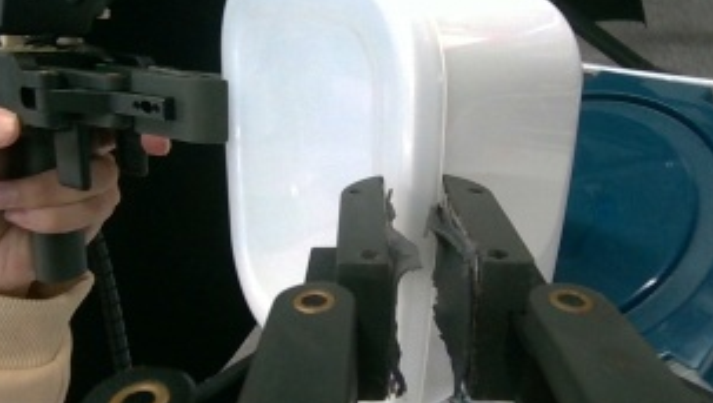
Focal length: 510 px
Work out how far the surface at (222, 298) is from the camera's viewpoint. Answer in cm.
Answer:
125.2 cm
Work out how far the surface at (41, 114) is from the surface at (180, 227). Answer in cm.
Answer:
99.6 cm
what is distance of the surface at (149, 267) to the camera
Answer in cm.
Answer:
113.3 cm
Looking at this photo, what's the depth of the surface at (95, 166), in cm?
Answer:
25.3 cm
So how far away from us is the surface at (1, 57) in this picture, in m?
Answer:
0.196 m
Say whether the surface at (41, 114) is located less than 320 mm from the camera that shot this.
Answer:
yes
